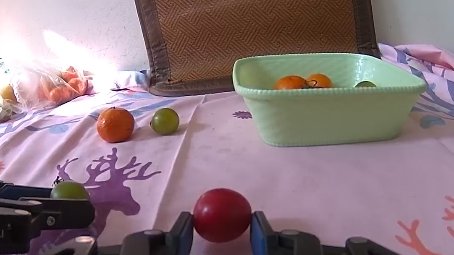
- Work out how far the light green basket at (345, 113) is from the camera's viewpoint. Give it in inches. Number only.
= 9.3
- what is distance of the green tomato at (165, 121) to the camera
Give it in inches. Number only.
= 12.0
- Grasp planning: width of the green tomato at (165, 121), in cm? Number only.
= 2.8
